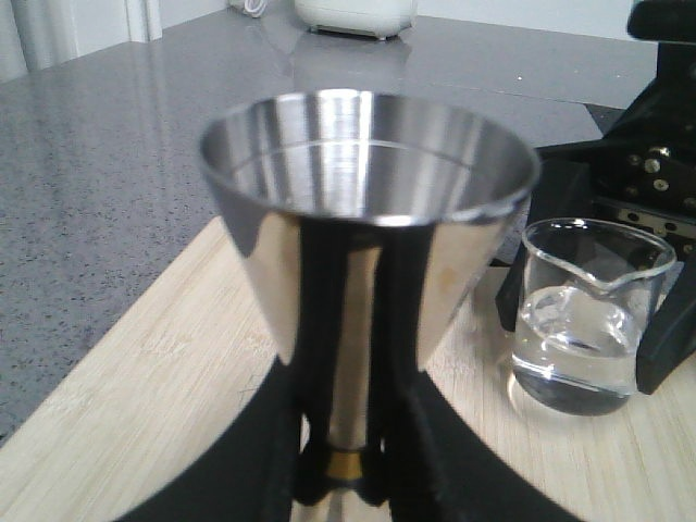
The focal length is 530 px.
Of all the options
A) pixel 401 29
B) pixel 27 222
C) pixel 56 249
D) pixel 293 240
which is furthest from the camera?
pixel 401 29

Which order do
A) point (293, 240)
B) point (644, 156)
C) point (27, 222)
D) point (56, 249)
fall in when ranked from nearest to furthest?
point (293, 240) < point (644, 156) < point (56, 249) < point (27, 222)

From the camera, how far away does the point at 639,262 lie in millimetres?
202

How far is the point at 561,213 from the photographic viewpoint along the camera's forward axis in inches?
8.81

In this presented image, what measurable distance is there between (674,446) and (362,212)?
0.19m

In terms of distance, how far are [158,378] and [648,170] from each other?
0.725 ft

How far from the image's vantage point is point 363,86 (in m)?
0.68

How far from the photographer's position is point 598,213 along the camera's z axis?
0.817ft

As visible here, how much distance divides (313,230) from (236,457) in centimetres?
3.4

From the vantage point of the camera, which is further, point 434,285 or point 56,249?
point 56,249

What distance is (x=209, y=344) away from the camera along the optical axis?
0.759 feet

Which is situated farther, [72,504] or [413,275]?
[72,504]

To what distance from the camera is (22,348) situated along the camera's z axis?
23.9cm

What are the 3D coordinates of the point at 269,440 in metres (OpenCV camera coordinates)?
(-0.011, 0.028, 0.075)

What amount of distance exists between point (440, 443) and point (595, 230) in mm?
164

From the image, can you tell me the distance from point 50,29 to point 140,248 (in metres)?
0.41

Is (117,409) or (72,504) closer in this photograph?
(72,504)

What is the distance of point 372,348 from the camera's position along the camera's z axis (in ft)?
0.24

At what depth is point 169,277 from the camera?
0.27m

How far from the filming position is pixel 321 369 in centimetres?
7.8

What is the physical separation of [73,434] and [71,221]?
185mm

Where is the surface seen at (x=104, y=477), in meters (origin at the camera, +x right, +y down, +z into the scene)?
(-0.078, 0.077, 0.174)

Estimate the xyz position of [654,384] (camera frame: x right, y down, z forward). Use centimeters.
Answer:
(10.4, 4.9, 18.4)
